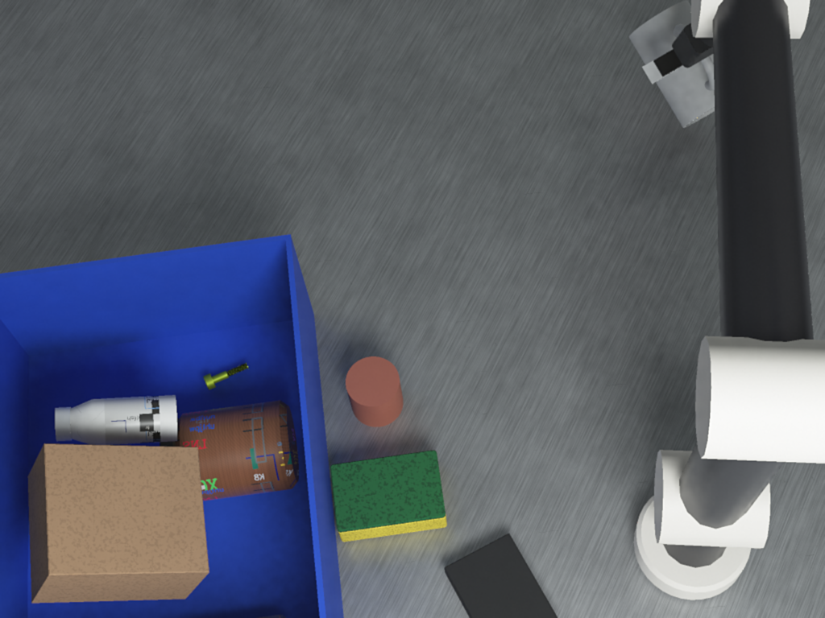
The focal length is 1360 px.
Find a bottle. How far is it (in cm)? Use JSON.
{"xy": [119, 421], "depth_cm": 121.8}
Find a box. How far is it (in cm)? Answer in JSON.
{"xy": [116, 523], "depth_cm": 113.3}
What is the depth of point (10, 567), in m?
1.245
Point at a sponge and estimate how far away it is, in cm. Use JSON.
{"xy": [387, 496], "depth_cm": 127.0}
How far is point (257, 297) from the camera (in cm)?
134.0
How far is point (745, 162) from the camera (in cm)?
97.2
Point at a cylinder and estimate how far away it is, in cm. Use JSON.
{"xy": [375, 391], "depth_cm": 129.9}
